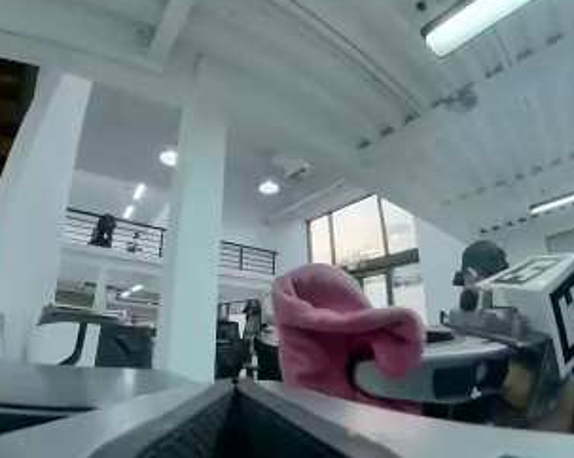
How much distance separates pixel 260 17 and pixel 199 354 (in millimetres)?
1873

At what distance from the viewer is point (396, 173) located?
3084 millimetres

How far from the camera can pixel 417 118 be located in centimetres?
232.2

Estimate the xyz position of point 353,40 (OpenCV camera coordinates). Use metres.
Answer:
(0.458, -1.190, 1.675)

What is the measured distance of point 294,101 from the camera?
2171mm

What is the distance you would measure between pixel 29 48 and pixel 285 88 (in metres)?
1.708

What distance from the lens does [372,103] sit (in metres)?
2.211

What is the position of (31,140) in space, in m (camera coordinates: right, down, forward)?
(-1.309, -0.490, 1.102)

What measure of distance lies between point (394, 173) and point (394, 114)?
0.845 meters

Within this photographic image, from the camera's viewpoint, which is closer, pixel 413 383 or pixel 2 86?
pixel 413 383

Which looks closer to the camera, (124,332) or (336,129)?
(124,332)

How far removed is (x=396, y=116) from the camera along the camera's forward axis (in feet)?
7.734

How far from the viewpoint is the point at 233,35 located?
158.2 cm

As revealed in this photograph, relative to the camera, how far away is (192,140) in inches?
58.63

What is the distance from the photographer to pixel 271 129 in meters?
2.075

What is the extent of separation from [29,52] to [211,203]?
4.679ft

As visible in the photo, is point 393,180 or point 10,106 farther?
point 393,180
